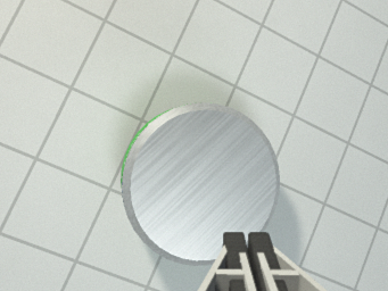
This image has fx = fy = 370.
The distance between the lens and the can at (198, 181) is 7.5 inches.
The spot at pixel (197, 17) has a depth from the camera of 8.8 inches.
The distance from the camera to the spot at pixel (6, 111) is 8.0 inches.
